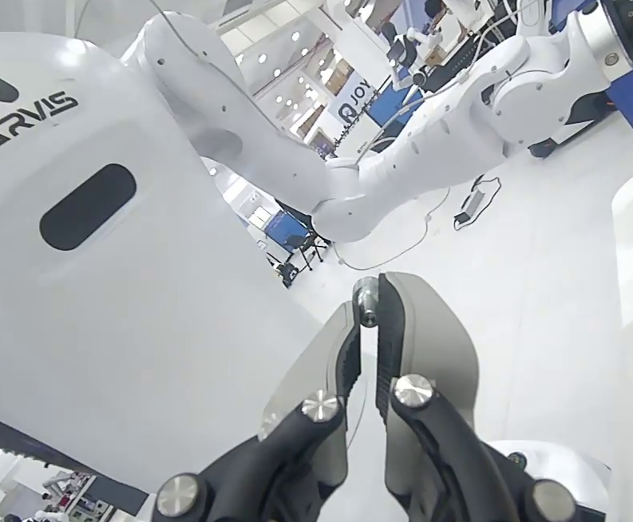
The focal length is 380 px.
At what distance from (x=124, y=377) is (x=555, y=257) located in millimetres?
2228

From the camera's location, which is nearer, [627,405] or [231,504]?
[231,504]

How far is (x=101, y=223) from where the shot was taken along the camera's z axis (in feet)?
0.816

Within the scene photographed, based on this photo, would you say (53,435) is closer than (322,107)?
Yes

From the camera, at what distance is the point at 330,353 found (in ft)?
0.345

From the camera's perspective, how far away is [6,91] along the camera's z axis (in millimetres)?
227

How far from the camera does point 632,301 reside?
39.8 cm

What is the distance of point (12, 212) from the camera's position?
8.29 inches

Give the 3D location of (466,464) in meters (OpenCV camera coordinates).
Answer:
(0.029, 0.039, 0.066)

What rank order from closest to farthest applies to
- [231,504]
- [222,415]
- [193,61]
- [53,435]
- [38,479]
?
[231,504] < [53,435] < [222,415] < [193,61] < [38,479]

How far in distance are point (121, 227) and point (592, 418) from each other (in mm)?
1616

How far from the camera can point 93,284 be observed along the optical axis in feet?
0.789

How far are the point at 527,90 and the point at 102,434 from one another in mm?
483

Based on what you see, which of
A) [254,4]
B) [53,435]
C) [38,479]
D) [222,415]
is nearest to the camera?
[53,435]

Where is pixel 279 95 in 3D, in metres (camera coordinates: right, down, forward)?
(-0.502, -2.601, 6.337)

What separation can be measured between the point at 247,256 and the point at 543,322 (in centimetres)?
183.6

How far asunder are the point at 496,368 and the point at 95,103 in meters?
1.979

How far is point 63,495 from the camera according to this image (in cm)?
525.3

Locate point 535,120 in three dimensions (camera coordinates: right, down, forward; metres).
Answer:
(0.242, -0.155, 0.407)

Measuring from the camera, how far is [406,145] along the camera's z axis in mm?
507

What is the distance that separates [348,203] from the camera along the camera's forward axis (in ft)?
1.919

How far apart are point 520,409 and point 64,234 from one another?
1.796m
